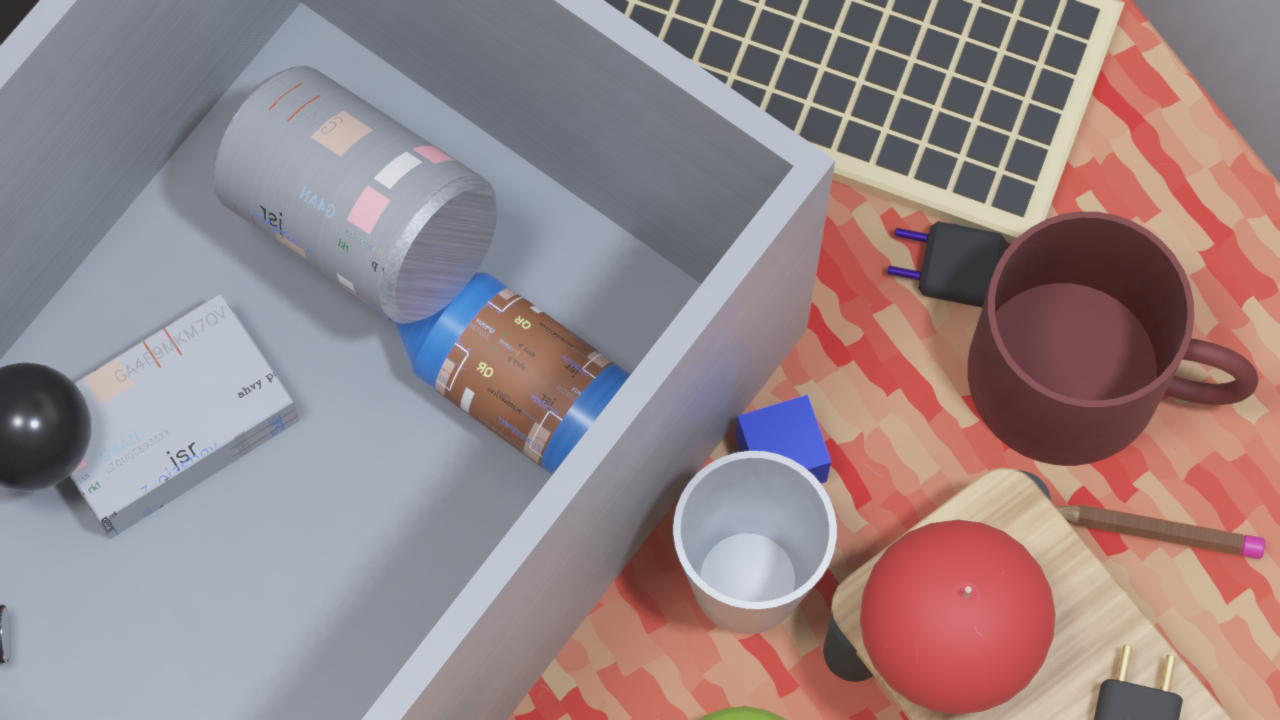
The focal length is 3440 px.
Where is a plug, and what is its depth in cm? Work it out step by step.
Pixel: (954, 262)
Endpoints: (938, 298), (953, 224)
Size in pixels = √((953 − 938)² + (298 − 224)²) = 76 px
Real size ≈ 3.6 cm
Distance from the camera = focal length × real size / size in pixels = 3440 × 3.6 / 76 = 162.9 cm
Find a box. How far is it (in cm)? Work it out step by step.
Pixel: (176, 414)
Endpoints: (70, 475), (261, 355)
Size in pixels = √((261 − 70)² + (475 − 355)²) = 226 px
Real size ≈ 10.1 cm
Distance from the camera = focal length × real size / size in pixels = 3440 × 10.1 / 226 = 153.7 cm
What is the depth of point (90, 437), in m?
1.513
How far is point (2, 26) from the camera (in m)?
1.843
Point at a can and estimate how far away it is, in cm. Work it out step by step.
Pixel: (354, 193)
Endpoints: (233, 112), (474, 273)
Size in pixels = √((474 − 233)² + (273 − 112)²) = 290 px
Real size ≈ 12.7 cm
Distance from the camera = focal length × real size / size in pixels = 3440 × 12.7 / 290 = 150.6 cm
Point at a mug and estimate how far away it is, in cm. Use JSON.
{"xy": [1089, 340], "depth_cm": 158.8}
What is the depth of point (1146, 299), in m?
1.563
